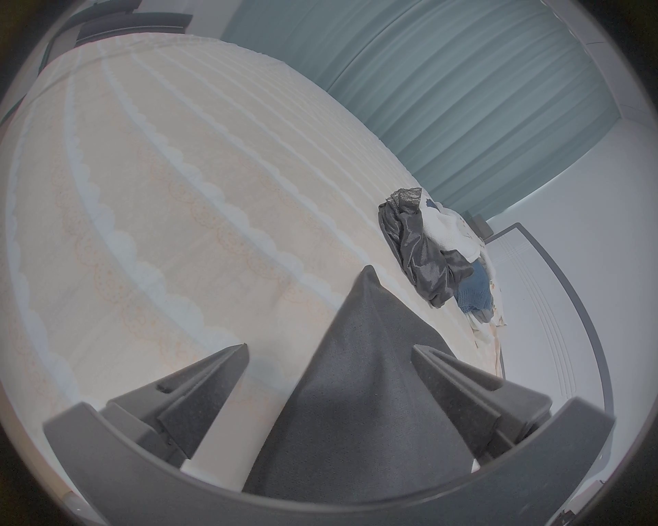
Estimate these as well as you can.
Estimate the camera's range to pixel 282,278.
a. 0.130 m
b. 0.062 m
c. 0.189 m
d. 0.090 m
a
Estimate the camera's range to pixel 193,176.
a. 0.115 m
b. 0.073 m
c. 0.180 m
a
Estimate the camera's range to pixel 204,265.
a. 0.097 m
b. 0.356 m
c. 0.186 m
a
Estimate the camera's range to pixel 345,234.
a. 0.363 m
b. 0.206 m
b
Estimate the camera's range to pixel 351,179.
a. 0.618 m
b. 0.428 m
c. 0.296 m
c
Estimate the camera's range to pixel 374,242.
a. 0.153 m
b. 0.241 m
b
